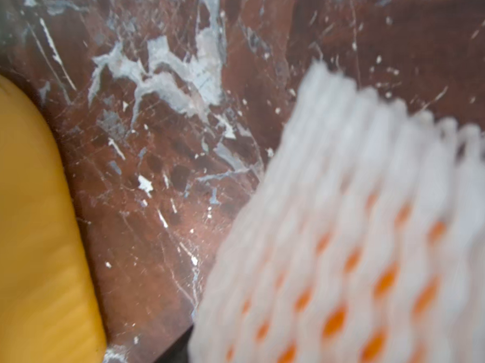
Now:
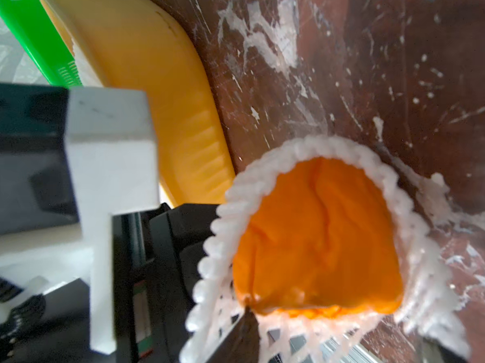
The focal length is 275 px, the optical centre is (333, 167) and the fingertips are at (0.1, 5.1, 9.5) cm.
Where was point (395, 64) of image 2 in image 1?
[348, 72]
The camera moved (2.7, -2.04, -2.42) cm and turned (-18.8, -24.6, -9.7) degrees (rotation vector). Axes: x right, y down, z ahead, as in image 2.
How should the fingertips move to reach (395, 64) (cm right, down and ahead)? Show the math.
Same point in image 1: (348, 72)
Lens distortion: small
With the camera's turn undone = (348, 72) rotated by (18.8, 24.6, 9.7) degrees = (530, -57)
Disparity in x = 530 - 395 = 135 px
Pixels from centre = 530 - 333 = 197 px
Depth = (focal length * move right - pixels from centre * move ahead) / disparity = (275 * 2.7 - 197 * (-2.42)) / 135 = (742.5 - (-476.74)) / 135 = 1219.24 / 135 = 9.0 cm
Right of the camera ≈ 2.1 cm
Down from the camera ≈ -3.2 cm
Offset = (right, down, depth) - fingertips = (2.1, -3.2, 9.0) - (0.1, 5.1, 9.5) = (2.0, -8.3, -0.5) cm
Would closing now pinch that exact spot? no
